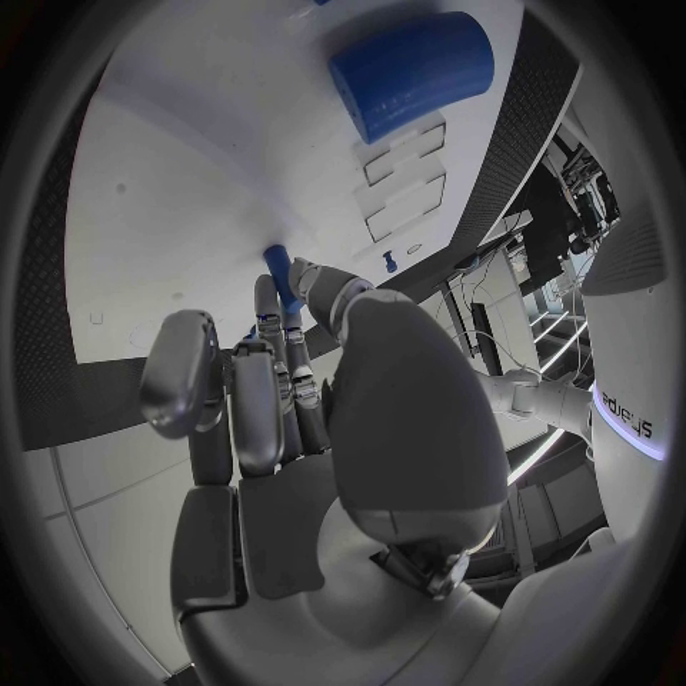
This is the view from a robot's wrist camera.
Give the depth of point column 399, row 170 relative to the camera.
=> 111 millimetres
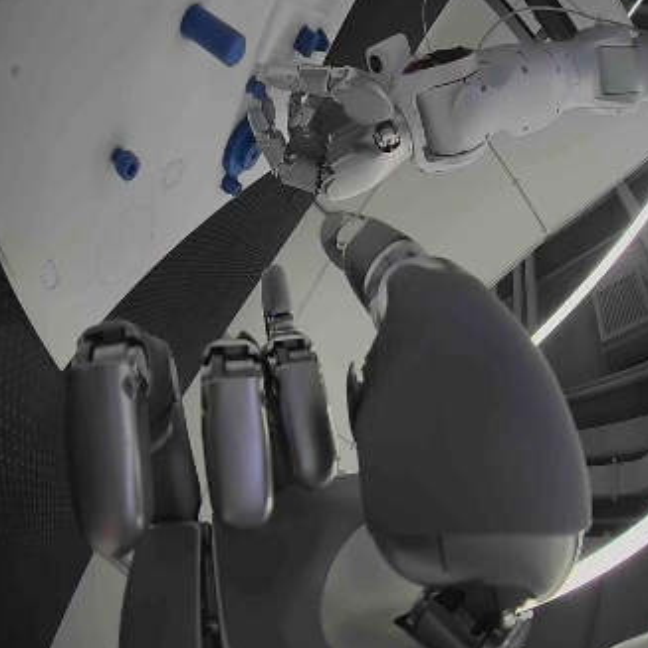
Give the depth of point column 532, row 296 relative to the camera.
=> 2413 millimetres
